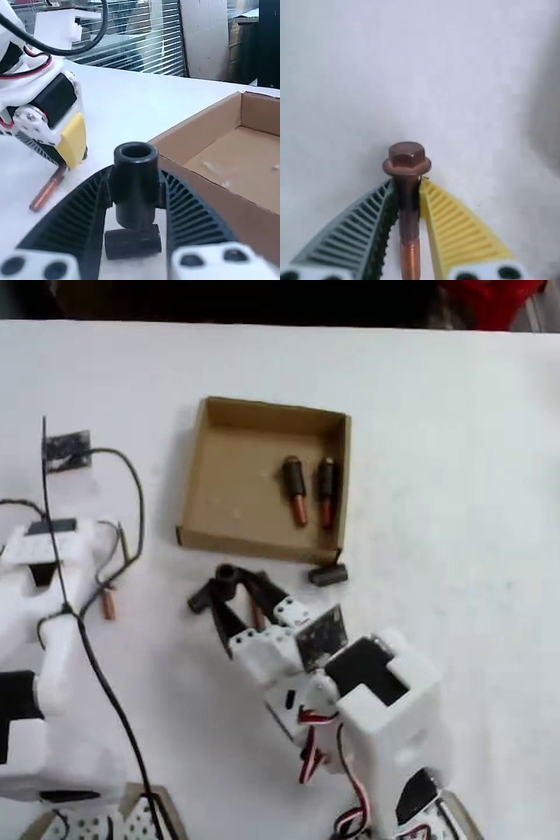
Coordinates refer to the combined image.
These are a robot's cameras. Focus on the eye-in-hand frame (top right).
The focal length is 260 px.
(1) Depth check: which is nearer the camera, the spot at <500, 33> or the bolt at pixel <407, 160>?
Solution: bolt at pixel <407, 160>
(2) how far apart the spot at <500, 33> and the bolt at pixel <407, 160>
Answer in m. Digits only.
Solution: 0.077
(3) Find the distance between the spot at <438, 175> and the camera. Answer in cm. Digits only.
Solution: 13.5
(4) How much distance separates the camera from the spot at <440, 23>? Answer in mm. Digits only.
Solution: 127
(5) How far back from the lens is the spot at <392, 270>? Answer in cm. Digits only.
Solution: 13.8
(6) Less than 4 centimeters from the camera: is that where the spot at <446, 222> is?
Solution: No.
